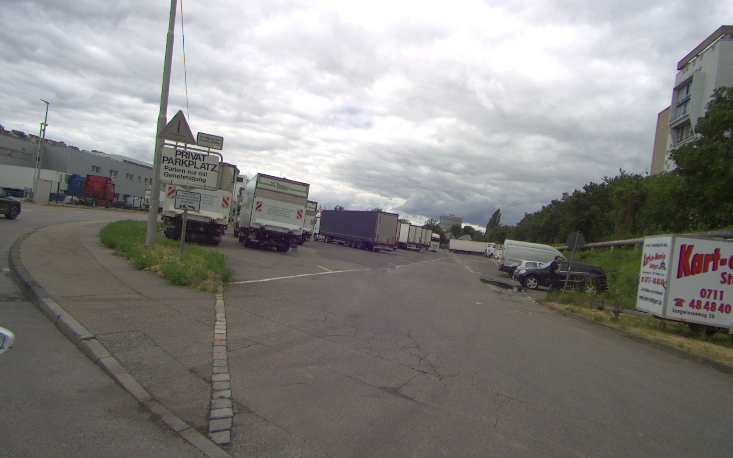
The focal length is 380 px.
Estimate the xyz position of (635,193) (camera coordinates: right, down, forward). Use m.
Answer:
(28.37, -4.71, 39.96)

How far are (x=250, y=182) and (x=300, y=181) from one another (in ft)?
12.7

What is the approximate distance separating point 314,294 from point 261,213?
10854mm

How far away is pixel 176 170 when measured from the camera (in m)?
8.97

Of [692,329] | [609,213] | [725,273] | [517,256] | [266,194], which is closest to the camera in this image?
[725,273]

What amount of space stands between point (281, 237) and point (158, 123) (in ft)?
29.3

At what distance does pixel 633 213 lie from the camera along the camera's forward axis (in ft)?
135

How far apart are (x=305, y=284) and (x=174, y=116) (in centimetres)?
495

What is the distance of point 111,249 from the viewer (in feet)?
36.9

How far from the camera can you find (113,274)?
297 inches

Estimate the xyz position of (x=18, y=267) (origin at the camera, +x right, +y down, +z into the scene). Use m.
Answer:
(-6.82, 0.53, 7.35)

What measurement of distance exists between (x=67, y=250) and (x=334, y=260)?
39.1ft

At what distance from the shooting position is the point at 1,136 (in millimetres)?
65889

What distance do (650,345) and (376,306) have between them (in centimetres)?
576

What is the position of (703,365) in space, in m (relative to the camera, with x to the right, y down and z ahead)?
(6.01, 2.18, 6.74)

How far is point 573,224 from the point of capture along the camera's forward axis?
170 feet

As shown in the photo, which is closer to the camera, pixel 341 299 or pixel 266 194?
pixel 341 299

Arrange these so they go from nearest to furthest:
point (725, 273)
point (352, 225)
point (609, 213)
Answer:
point (725, 273), point (352, 225), point (609, 213)

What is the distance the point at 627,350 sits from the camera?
7.21 meters

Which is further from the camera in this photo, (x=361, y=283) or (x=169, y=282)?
(x=361, y=283)

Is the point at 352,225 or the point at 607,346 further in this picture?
the point at 352,225

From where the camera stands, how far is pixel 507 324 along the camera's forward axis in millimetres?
8118

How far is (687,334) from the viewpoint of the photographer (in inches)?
351
